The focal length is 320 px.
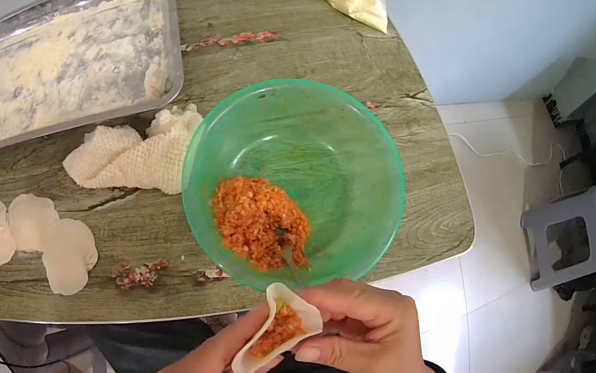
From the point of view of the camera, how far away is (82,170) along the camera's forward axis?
13.65 inches

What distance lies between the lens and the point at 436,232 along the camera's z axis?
16.39 inches

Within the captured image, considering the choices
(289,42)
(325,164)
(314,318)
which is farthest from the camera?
(289,42)

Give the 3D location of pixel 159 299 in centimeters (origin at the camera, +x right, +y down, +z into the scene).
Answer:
(-15.9, 13.8, 33.9)

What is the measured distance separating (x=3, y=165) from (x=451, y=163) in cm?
70.6

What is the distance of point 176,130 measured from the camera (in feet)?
1.114

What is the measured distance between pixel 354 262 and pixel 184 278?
0.646 ft

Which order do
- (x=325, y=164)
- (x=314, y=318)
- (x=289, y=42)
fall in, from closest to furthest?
(x=314, y=318)
(x=325, y=164)
(x=289, y=42)

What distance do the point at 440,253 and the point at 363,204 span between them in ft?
0.460

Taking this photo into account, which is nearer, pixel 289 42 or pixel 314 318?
pixel 314 318

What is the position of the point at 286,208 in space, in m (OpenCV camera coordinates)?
(-0.012, 0.024, 0.359)

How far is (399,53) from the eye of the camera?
502 millimetres

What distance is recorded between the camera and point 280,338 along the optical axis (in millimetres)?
183

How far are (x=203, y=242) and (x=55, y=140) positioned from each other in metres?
0.307

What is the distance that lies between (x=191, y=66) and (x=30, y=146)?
0.290 m

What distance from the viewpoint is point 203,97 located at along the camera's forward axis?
0.421 m

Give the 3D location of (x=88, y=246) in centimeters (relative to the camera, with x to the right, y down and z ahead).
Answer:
(-26.0, 8.0, 33.5)

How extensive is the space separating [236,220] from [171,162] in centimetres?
10.1

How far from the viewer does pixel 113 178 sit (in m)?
0.350

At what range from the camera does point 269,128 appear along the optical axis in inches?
16.32

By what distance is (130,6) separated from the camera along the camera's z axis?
0.461m

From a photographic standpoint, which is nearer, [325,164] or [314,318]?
[314,318]
